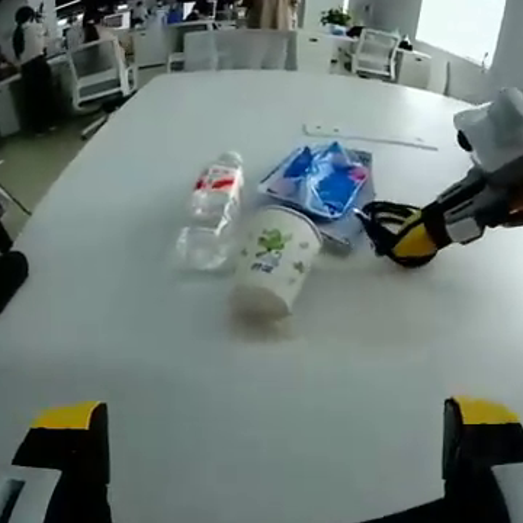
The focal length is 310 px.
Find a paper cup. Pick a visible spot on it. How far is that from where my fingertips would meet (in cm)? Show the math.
Where the fingertips would meet: pixel (270, 387), depth ≈ 12.4 cm
Paper cup: pixel (282, 240), depth ≈ 25.0 cm
Forward = object depth − fingertip depth = 25.0 − 12.4 = 12.6 cm
Right of the fingertips ≈ 0.8 cm
Down from the fingertips ≈ -7.4 cm
Total distance = √(forward² + right² + down²) = √(12.6² + 0.8² + (-7.4)²) = 14.6 cm
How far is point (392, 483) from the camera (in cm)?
17.5
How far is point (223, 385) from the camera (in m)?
0.225
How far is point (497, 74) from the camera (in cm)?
195.2
